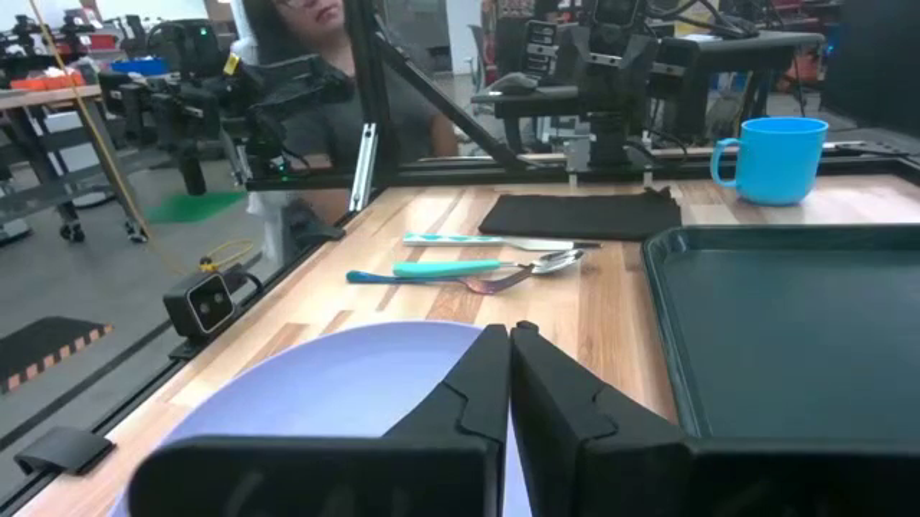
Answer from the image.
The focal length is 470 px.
Going by the picture, should the tray @ <787, 300> be shifted left or right to make it less off-centre? Left
For someone behind the camera facing the same way, is the tray @ <787, 300> on their right-hand side? Yes
